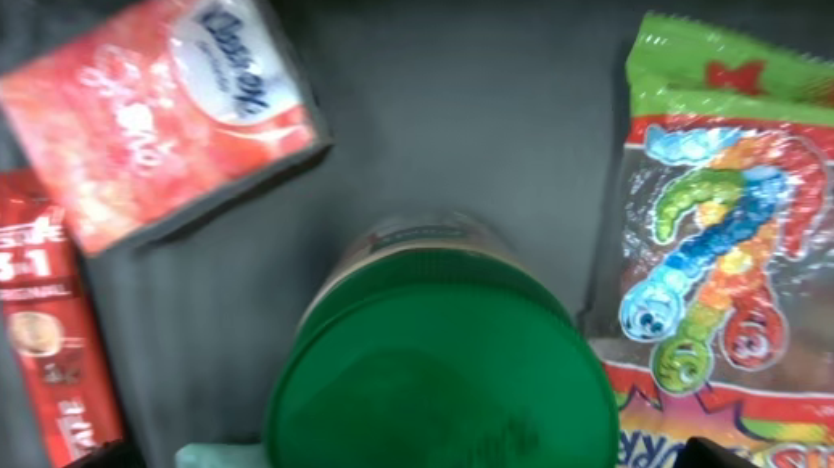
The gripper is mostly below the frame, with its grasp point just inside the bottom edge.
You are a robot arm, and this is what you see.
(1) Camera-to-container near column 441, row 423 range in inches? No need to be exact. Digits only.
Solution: 4
